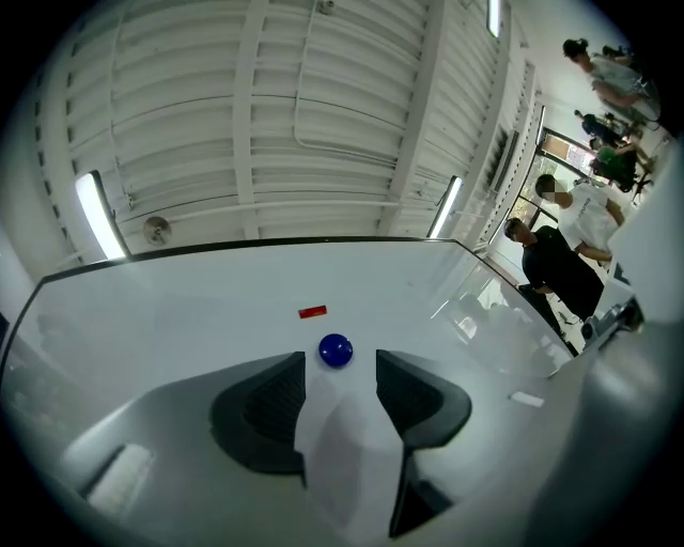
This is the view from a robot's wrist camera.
Along the camera's optical axis, how much farther is the flat paper at column 312, row 312 than the blue magnet at column 335, row 350? In millimeters, please. Roughly is fine.
Answer: 34
Along the camera's optical axis, how much farther is the spot at column 214, row 217 than the spot at column 323, row 321? In millimeters, please. Roughly is fine.
Answer: 918
Along the camera's optical axis, how much farther is the spot at column 331, row 188 than the spot at column 345, row 377? In millimeters, please. Roughly is fine.
Answer: 1266
Along the camera's optical axis, how much farther is the spot at column 327, row 243 than the spot at column 317, row 383? In millimeters, please. Roughly is fine.
Answer: 163
Tell me how far it is between the blue magnet at column 335, row 350 and the spot at column 214, row 217. In millimeters, please. Roughly is fine.
Answer: 1486
What's the range from the camera to the spot at column 230, row 237? In millimeters, please. Roughly is fine.
Answer: 1239
